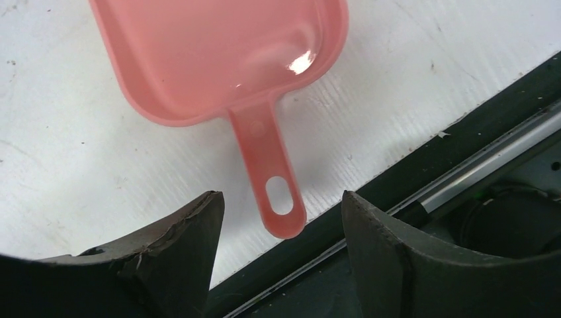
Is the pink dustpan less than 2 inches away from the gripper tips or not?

no

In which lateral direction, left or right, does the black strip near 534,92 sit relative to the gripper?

right

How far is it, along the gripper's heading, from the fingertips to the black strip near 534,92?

~3.3 inches

